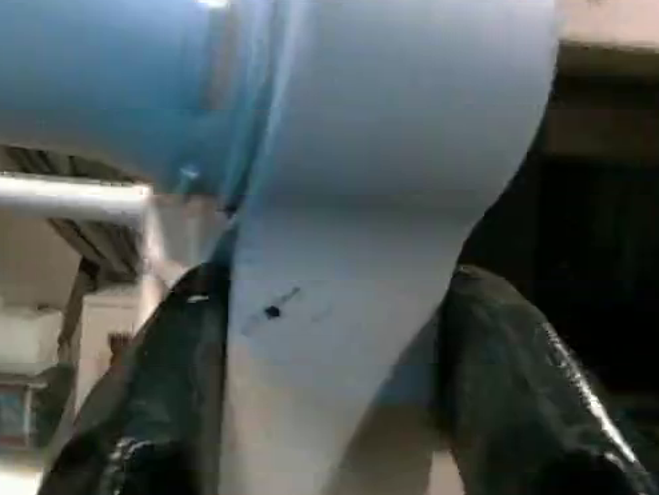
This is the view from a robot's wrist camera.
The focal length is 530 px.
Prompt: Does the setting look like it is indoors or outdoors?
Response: indoors

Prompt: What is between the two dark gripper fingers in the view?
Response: a smooth pale grey-white surface with a dark spot

Prompt: distance from the spot located at 400,92 to the point at 144,19? I need it in cm. Just the number.
Response: 3.8

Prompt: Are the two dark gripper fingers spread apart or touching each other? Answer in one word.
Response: Apart

Prompt: Please tell me the depth of the spot located at 400,92 as seen from the camera. I need it in cm. Just the number.
Response: 7.5

